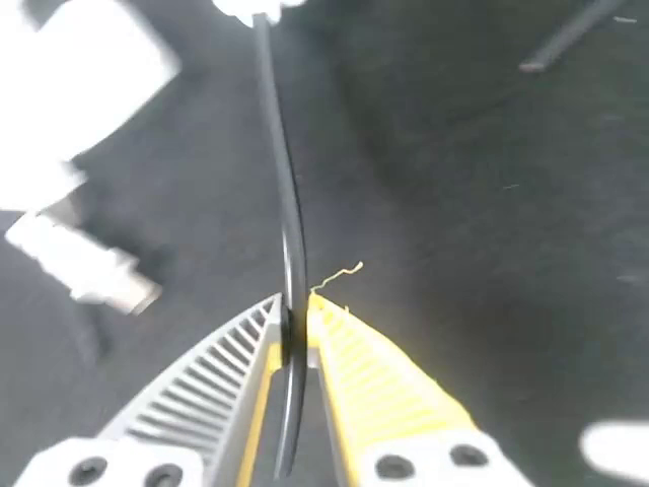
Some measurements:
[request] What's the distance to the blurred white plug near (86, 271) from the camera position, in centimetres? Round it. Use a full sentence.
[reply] Relative to the camera, the blurred white plug near (86, 271) sits at a depth of 16 centimetres.
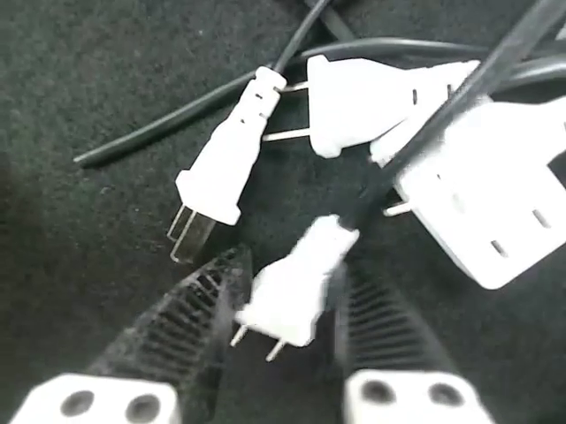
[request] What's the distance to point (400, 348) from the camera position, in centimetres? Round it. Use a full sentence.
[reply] Relative to the camera, point (400, 348) sits at a depth of 9 centimetres.
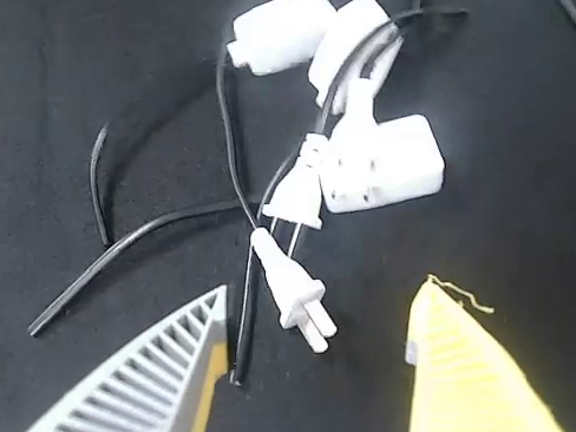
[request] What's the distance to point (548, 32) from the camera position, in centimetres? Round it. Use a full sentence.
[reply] Relative to the camera, point (548, 32) sits at a depth of 25 centimetres.
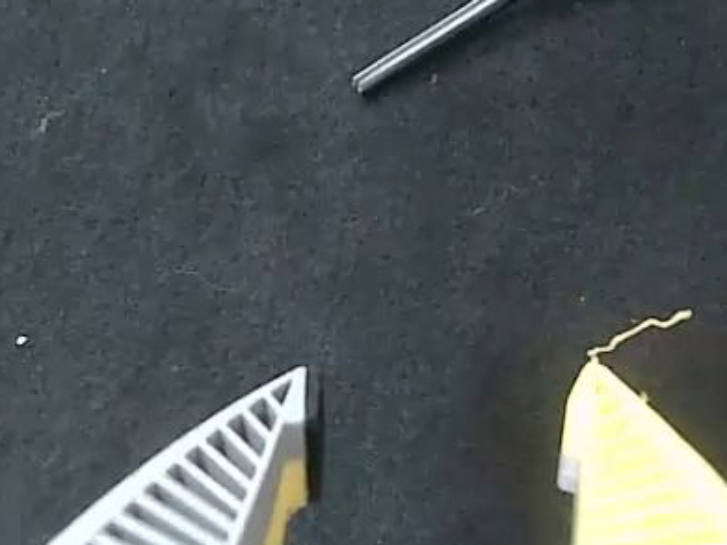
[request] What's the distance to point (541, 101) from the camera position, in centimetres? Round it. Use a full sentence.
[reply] Relative to the camera, point (541, 101) sits at a depth of 16 centimetres.
